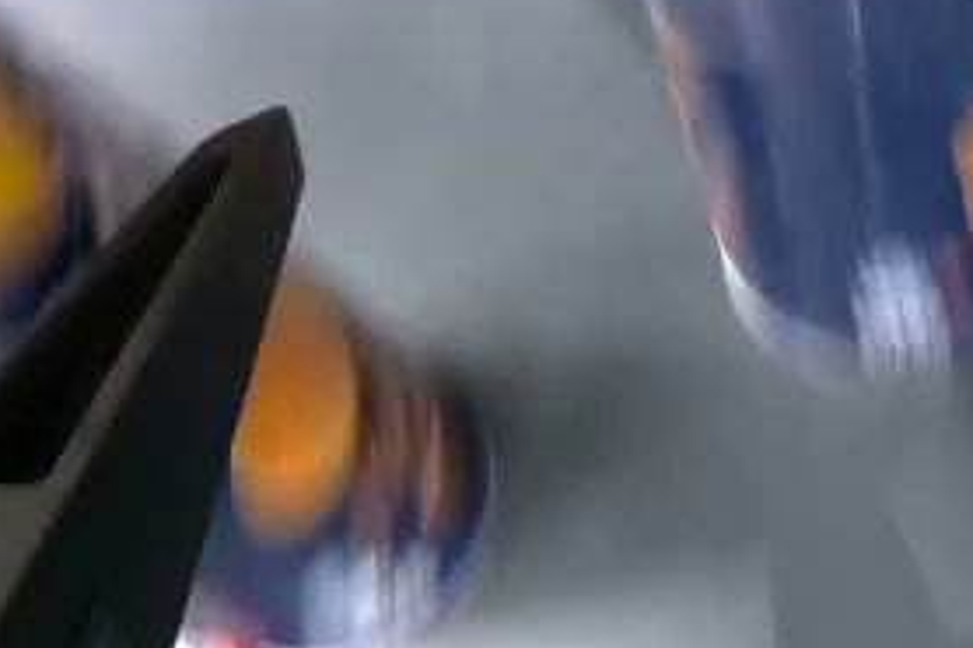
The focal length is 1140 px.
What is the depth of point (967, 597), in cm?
19.8
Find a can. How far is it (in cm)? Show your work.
Position in the image: (351, 509)
Endpoints: (313, 643), (396, 350)
Size in pixels = √((396 − 313)² + (643 − 350)²) = 305 px
Actual size ≈ 4.9 cm
Depth = focal length × actual size / size in pixels = 1140 × 4.9 / 305 = 18.3 cm
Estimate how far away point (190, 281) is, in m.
0.093
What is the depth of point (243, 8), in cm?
30.1
